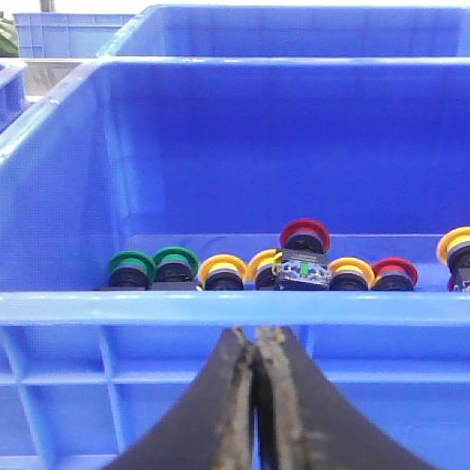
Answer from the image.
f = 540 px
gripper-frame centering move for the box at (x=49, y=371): 7 centimetres to the left, 3 centimetres down
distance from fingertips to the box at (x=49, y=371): 9 centimetres
